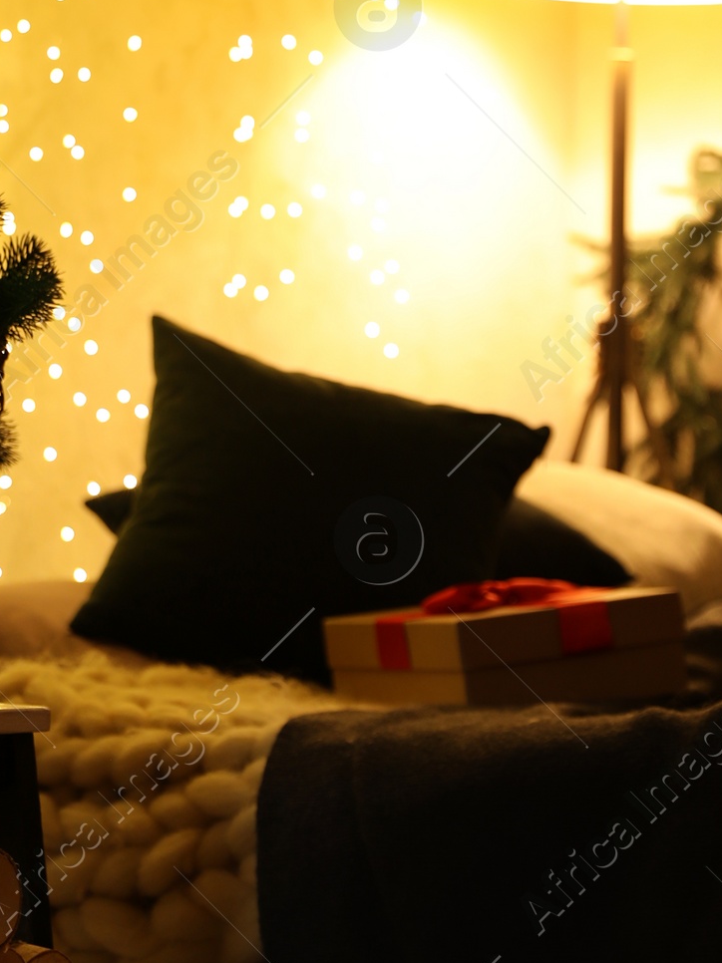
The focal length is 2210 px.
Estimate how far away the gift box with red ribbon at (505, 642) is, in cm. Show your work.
Edges: (325, 651), (683, 633)
Real size ≈ 33.8 cm
Size in the image = sqrt((683 - 325)^2 + (651 - 633)^2) = 358 px
Depth = focal length * real size / size in the image = 2210 * 33.8 / 358 = 208.7 cm
